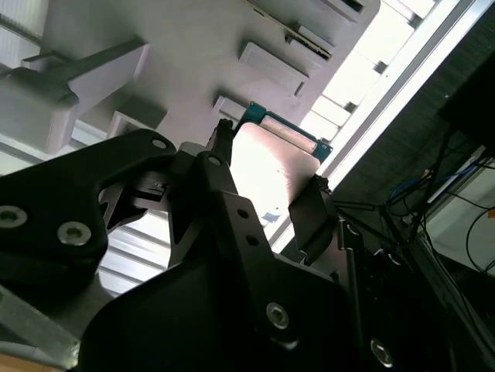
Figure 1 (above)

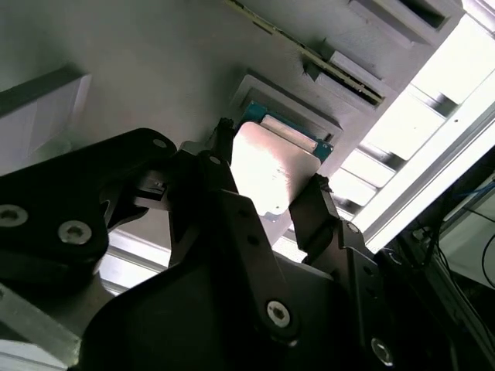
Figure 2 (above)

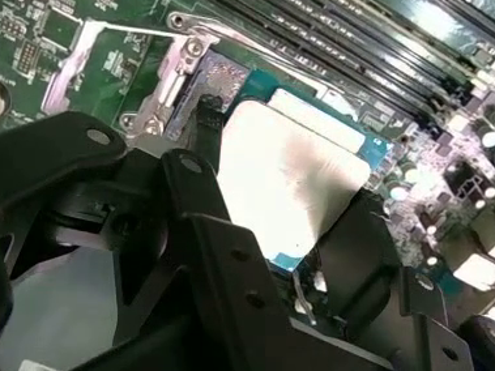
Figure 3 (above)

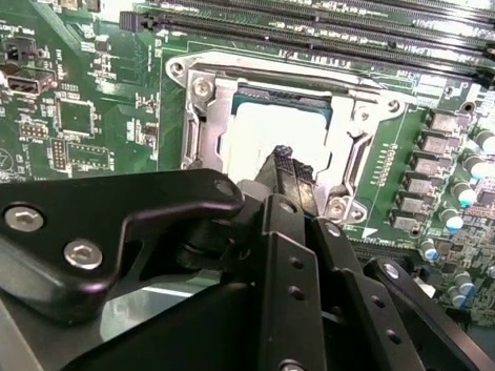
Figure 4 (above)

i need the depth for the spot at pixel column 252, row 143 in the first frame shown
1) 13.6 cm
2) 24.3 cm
1) 13.6 cm
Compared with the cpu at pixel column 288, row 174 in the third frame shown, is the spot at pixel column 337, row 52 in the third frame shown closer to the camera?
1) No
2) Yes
1) No
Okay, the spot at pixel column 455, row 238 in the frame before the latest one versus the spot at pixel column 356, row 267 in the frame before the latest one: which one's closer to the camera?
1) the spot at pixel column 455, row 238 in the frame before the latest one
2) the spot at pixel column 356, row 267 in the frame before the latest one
2) the spot at pixel column 356, row 267 in the frame before the latest one
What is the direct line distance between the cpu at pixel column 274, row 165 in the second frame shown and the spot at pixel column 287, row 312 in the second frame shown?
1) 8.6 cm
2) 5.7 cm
1) 8.6 cm
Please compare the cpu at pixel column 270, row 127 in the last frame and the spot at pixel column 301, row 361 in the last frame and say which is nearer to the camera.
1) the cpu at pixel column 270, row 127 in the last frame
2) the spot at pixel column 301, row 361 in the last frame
2) the spot at pixel column 301, row 361 in the last frame
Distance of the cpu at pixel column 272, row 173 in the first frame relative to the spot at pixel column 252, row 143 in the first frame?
1.8 cm
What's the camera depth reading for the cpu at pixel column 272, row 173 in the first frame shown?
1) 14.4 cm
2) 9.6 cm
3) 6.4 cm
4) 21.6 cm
1) 14.4 cm
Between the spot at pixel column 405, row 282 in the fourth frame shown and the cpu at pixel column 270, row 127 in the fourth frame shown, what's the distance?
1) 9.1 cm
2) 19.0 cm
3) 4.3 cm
1) 9.1 cm
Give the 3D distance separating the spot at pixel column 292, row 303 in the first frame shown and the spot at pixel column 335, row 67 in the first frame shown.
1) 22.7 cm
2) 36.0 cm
1) 22.7 cm
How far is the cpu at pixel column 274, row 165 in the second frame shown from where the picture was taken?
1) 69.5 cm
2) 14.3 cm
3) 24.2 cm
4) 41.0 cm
2) 14.3 cm
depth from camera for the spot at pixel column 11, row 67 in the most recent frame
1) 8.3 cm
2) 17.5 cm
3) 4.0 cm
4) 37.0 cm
2) 17.5 cm
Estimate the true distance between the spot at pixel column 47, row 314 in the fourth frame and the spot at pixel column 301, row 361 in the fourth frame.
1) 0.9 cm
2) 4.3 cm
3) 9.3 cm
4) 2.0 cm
2) 4.3 cm
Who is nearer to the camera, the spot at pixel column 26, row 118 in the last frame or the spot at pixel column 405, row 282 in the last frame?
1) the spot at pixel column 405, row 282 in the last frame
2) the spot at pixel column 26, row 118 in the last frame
1) the spot at pixel column 405, row 282 in the last frame
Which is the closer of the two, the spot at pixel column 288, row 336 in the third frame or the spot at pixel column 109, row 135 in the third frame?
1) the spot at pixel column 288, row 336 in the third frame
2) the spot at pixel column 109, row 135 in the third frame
1) the spot at pixel column 288, row 336 in the third frame
